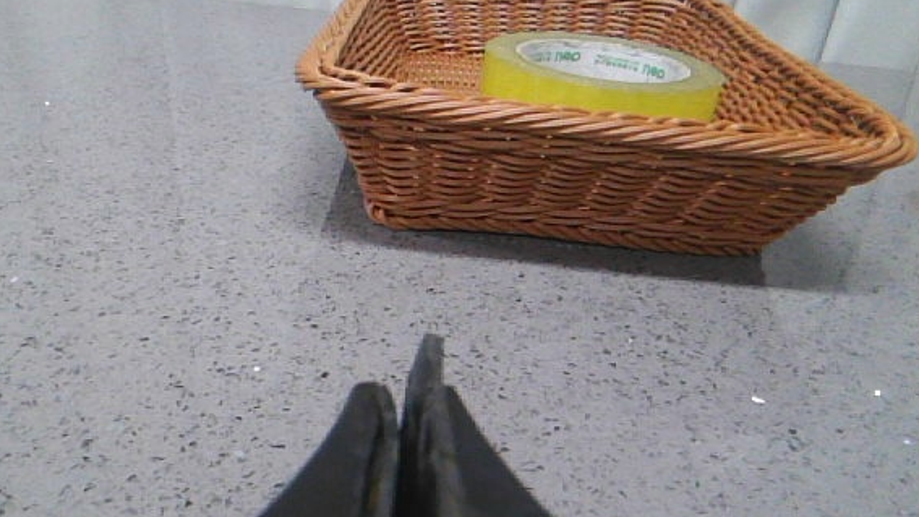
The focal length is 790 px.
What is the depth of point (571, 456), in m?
0.222
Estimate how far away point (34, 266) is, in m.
0.287
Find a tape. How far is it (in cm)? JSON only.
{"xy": [542, 68], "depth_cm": 34.5}
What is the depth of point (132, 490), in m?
0.197
